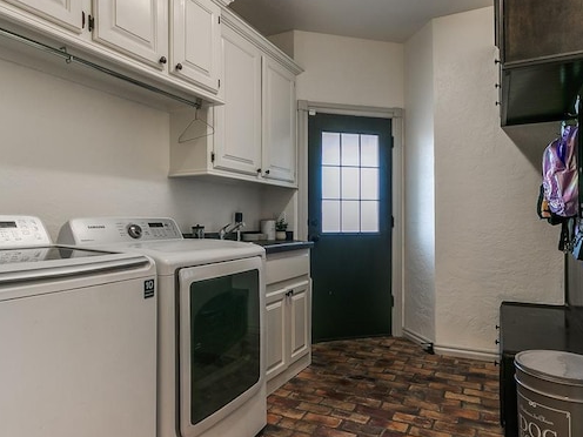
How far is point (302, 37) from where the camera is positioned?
3.36 meters

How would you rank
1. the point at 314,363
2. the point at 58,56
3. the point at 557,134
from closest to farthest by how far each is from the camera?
the point at 58,56 < the point at 557,134 < the point at 314,363

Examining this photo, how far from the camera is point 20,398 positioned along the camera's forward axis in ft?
3.31

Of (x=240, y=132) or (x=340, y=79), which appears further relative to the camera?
(x=340, y=79)

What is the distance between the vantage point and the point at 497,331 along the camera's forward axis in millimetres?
2913

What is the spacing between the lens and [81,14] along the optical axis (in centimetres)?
153

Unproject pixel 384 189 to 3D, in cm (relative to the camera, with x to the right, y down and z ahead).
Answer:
(88, -27, 354)

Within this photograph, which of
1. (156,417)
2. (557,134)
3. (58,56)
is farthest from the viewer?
(557,134)

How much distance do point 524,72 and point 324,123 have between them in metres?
1.95

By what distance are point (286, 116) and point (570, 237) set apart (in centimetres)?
216

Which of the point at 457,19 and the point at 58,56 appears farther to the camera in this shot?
the point at 457,19

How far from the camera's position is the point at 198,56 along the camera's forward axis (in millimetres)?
2071

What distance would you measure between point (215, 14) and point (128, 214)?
48.2 inches

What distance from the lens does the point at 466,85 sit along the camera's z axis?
2946 mm

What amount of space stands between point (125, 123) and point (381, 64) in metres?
2.37

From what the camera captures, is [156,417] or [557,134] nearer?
[156,417]

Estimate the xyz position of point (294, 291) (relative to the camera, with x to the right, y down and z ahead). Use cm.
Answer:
(3, 50, 267)

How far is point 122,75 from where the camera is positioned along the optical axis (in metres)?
1.92

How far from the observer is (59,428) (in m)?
1.09

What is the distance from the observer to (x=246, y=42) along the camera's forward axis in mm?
2618

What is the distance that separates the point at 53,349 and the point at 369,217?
2838 millimetres

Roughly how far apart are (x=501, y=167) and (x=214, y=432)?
103 inches

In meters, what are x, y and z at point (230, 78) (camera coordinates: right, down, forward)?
(-0.38, -0.91, 2.51)
